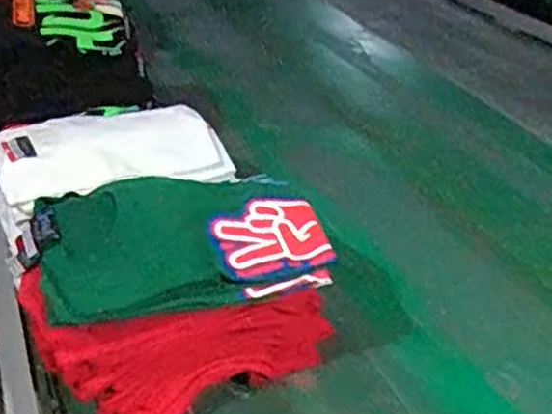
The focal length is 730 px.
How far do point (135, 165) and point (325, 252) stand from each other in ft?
1.210

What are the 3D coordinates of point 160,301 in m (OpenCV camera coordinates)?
(-0.116, 0.095, 0.736)

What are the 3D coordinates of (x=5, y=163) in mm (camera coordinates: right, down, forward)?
(-350, -56, 944)

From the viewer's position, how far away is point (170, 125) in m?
1.034

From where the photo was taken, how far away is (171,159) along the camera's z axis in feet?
3.364

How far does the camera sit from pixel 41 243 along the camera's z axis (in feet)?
2.394

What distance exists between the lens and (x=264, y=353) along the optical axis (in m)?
0.810

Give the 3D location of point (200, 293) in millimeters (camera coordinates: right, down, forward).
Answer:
(-77, 88, 739)

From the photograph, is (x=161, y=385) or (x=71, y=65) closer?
(x=161, y=385)

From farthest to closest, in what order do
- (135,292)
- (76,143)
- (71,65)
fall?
(71,65), (76,143), (135,292)

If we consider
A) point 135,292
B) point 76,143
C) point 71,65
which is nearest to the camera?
point 135,292

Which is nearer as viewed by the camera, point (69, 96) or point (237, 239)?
point (237, 239)

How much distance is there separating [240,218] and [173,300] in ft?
0.378

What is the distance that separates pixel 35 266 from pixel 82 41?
20.16 inches

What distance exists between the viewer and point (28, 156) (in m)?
0.963

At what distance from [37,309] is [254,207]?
9.69 inches

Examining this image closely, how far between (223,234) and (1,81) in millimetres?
597

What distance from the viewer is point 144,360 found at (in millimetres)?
759

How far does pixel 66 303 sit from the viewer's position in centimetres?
70.9

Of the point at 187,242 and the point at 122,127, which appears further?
the point at 122,127

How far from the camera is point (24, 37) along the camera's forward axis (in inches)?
43.44

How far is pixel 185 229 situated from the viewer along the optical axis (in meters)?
0.768

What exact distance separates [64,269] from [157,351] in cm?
12.9
